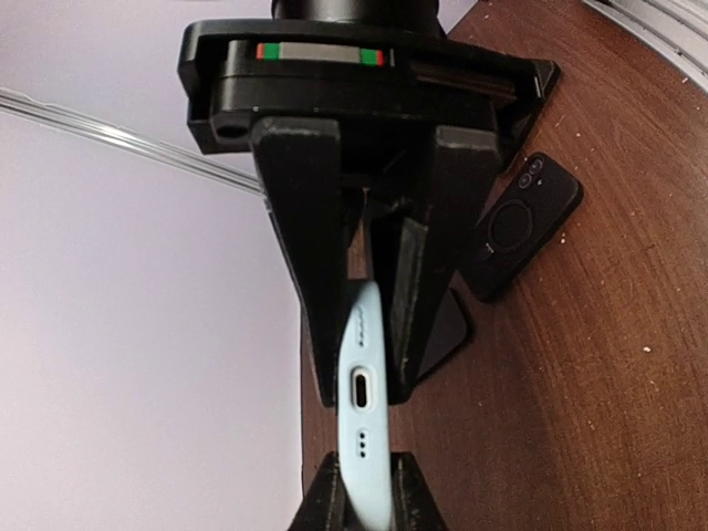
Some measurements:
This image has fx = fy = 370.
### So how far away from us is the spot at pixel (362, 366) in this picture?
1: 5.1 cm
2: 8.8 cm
2

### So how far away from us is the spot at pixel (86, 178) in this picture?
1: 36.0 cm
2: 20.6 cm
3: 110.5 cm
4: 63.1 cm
4

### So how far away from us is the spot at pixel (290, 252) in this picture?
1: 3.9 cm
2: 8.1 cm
2

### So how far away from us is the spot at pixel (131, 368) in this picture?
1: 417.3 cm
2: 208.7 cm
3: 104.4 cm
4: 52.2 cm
4

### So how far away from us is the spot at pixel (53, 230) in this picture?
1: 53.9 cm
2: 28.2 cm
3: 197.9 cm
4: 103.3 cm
1

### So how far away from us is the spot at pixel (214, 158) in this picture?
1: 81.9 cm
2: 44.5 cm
1

